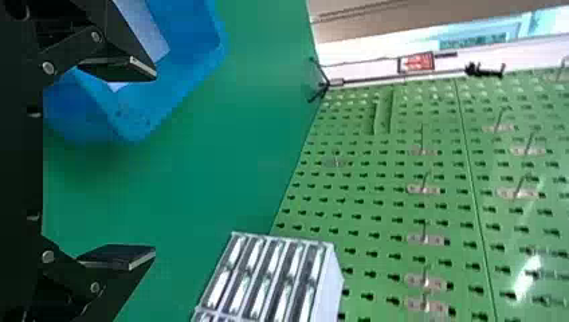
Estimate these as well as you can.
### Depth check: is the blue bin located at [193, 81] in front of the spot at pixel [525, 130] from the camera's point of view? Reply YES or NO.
YES

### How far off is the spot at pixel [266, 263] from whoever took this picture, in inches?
Around 21.7in

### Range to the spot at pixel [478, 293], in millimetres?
Around 555mm

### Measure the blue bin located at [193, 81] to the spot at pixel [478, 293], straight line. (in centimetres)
Around 63.4cm

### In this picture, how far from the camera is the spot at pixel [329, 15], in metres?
Around 2.138m

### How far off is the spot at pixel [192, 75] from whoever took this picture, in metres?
Around 0.368m

